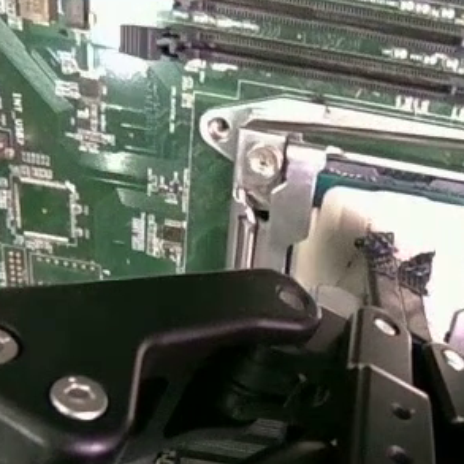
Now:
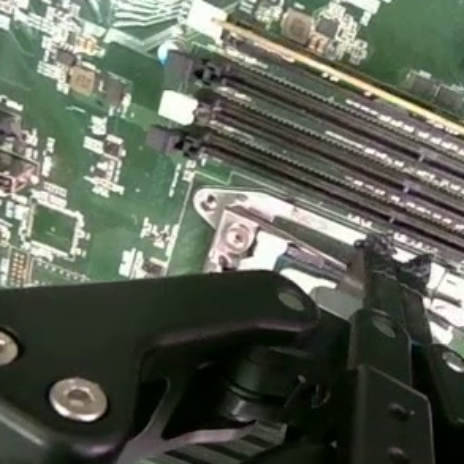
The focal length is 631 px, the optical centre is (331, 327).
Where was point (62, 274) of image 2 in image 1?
[68, 266]
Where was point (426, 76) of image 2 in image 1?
out of view
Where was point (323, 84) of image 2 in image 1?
out of view
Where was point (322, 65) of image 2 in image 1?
out of view
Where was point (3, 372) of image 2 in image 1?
on the gripper
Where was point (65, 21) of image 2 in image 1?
out of view
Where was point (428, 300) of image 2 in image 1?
out of view
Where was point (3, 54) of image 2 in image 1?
out of view
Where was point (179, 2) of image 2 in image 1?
out of view
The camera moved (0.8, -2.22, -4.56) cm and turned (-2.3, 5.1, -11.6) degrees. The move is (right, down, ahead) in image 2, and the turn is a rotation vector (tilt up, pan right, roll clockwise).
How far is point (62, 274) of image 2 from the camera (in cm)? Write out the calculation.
Same point in image 1: (68, 266)
Lens distortion: small
With the camera's turn undone = (68, 266) rotated by (2.3, -5.1, 11.6) degrees = (19, 177)
Parallax in y = 177 - 274 = -97 px
Pixels from centre = 177 - 327 = -150 px
Depth = (focal length * move down - pixels from centre * move ahead) / parallax = (631 * (-2.22) - (-150) * (-4.56)) / (-97) = (-1400.82 - 684) / (-97) = -2084.82 / (-97) = 21.5 cm
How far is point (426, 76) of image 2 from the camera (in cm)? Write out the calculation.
Same point in image 1: out of view, so can't triangulate
Depth ≈ 17.3 cm
